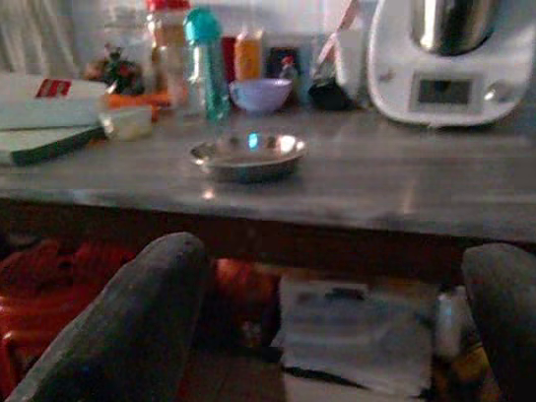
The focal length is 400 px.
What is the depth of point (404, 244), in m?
0.414
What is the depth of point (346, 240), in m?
0.430
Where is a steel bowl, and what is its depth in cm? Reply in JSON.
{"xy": [259, 152], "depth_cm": 55.4}
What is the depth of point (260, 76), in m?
0.987
